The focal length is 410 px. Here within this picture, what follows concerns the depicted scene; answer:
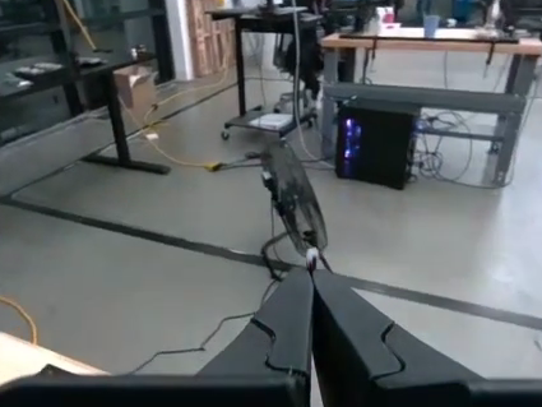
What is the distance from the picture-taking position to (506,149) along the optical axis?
248.8cm

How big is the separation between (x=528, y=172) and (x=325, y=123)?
4.471 ft

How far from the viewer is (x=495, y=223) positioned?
2180 mm

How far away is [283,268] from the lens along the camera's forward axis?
1849 millimetres

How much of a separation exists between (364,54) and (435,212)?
3.763ft

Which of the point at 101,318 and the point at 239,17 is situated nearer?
the point at 101,318

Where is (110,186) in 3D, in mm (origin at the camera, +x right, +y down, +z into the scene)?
(-1019, -104, 2611)

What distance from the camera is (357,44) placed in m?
2.52

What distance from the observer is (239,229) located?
2142 mm

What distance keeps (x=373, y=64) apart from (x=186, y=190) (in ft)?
5.02

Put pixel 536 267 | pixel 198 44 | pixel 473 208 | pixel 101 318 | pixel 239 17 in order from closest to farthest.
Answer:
pixel 101 318 → pixel 536 267 → pixel 473 208 → pixel 239 17 → pixel 198 44

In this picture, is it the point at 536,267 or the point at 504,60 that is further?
the point at 504,60

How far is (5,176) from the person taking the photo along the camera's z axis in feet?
9.09

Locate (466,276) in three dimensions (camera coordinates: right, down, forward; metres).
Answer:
(0.859, 0.321, 1.809)

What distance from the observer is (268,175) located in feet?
5.72

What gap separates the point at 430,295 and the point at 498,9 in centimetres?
174.6

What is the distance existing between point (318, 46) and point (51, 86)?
1.77 meters

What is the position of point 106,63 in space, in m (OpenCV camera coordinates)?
(-0.901, -0.767, 2.269)

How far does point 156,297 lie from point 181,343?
11.45 inches

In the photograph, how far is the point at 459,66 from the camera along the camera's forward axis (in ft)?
9.16

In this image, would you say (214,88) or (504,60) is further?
(214,88)

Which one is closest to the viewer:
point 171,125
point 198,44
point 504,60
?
point 504,60

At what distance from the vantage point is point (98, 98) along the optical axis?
13.440 feet
